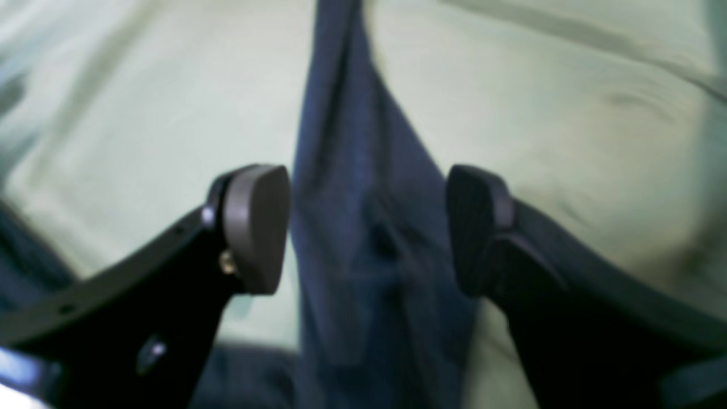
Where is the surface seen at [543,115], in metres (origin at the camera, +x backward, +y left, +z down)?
(-0.175, -0.101, -0.050)

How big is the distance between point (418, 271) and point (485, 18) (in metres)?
0.16

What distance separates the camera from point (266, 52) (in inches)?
8.16

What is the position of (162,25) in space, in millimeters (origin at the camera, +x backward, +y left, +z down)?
(-222, 145, -129)

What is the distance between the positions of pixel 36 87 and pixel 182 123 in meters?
0.13

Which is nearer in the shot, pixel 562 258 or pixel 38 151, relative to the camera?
pixel 562 258

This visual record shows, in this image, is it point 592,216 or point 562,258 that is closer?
point 562,258

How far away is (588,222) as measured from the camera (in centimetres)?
16.1

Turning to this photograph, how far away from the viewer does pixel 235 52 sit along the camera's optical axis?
210mm

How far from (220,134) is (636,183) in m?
0.24

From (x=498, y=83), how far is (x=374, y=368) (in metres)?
0.17

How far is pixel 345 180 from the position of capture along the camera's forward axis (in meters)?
0.18

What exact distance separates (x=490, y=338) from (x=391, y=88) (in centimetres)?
15.0

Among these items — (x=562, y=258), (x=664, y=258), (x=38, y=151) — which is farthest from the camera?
(x=38, y=151)

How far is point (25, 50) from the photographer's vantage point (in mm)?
233

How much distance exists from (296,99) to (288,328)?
0.14 meters

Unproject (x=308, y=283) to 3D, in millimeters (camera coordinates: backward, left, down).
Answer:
(-173, 31, 43)

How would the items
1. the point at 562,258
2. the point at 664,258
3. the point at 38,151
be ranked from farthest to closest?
the point at 38,151, the point at 664,258, the point at 562,258

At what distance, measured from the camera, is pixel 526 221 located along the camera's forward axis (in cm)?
7.3

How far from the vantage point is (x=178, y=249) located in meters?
0.06

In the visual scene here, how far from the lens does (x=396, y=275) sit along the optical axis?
0.17m

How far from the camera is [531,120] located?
17.5 cm
